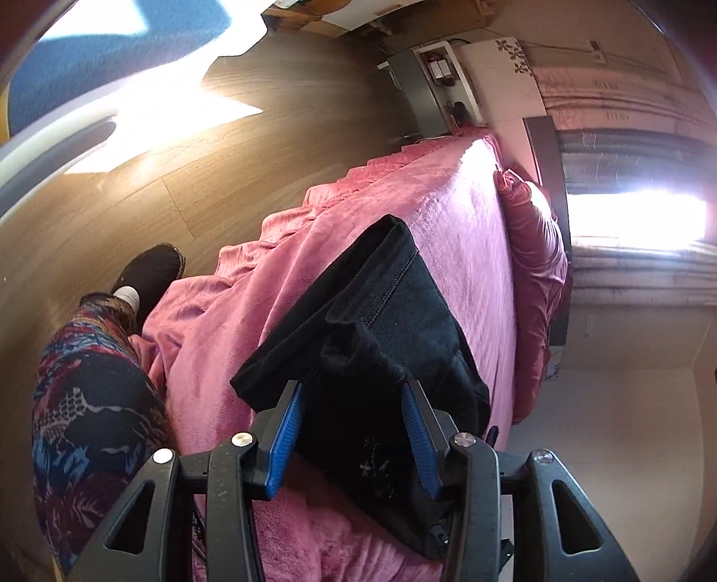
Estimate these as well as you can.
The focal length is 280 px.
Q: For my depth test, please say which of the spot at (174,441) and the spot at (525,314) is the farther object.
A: The spot at (525,314).
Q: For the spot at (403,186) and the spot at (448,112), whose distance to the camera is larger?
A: The spot at (448,112).
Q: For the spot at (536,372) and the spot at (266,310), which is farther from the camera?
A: The spot at (536,372).
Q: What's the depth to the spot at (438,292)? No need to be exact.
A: About 27 cm.
